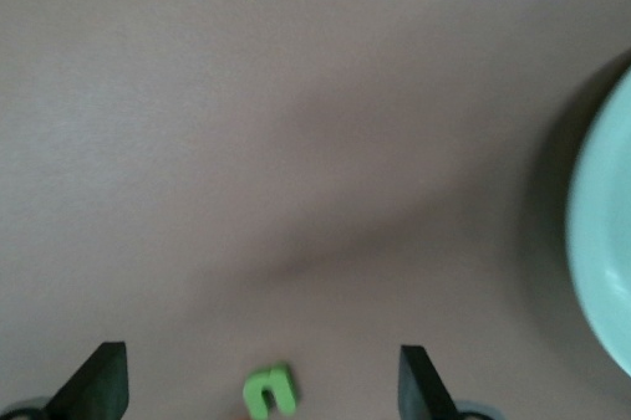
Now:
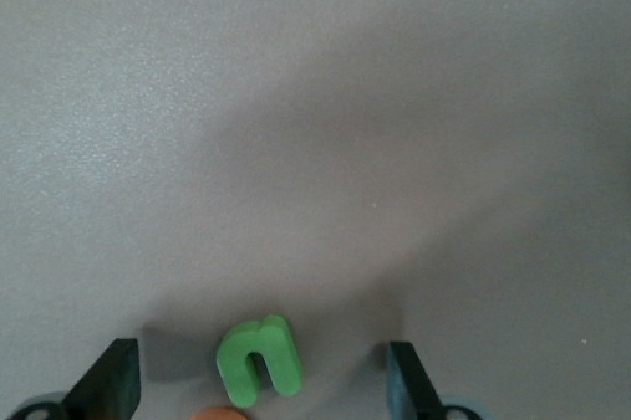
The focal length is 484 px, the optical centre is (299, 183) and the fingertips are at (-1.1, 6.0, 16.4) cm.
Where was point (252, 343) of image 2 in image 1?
[265, 382]
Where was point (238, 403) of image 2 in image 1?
[256, 419]
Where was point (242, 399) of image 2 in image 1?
[258, 417]
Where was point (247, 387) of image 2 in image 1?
[261, 409]
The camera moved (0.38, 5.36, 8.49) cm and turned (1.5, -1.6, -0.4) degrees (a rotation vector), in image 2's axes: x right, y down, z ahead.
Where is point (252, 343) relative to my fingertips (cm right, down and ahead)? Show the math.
In image 1: (265, 382)
Lens distortion: small
With the camera's turn undone = (265, 382) rotated by (-1.5, 1.6, 0.4) degrees = (277, 396)
Parallax in y = 396 - 343 = 53 px
Pixels from centre = 396 - 183 = 213 px
Depth = (focal length * move down - pixels from centre * move ahead) / parallax = (484 * 5.36 - 213 * 8.49) / 53 = (2594.24 - 1808.37) / 53 = 785.87 / 53 = 14.8 cm
Right of the camera = (x - centre x) * depth / focal length = (252 - 299) * 14.8 / 484 = -1.4 cm
Down from the camera = (y - centre y) * depth / focal length = (343 - 183) * 14.8 / 484 = 4.9 cm
From the fingertips = (right, down, depth) - fingertips = (-1.4, 4.9, 14.8) - (-1.1, 6.0, 16.4) = (-0.3, -1.1, -1.6) cm
If I closed now, would that point be between the fingertips? maybe
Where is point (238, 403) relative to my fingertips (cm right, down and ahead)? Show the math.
In image 1: (256, 419)
Lens distortion: small
With the camera's turn undone = (256, 419) rotated by (-1.5, 1.6, 0.4) degrees = (267, 434)
Parallax in y = 434 - 403 = 31 px
Pixels from centre = 434 - 183 = 251 px
Depth = (focal length * move down - pixels from centre * move ahead) / parallax = (484 * 5.36 - 251 * 8.49) / 31 = (2594.24 - 2130.99) / 31 = 463.25 / 31 = 14.9 cm
Right of the camera = (x - centre x) * depth / focal length = (238 - 299) * 14.9 / 484 = -1.9 cm
Down from the camera = (y - centre y) * depth / focal length = (403 - 183) * 14.9 / 484 = 6.8 cm
From the fingertips = (right, down, depth) - fingertips = (-1.9, 6.8, 14.9) - (-1.1, 6.0, 16.4) = (-0.8, 0.8, -1.5) cm
If I closed now, would that point be between the fingertips? yes
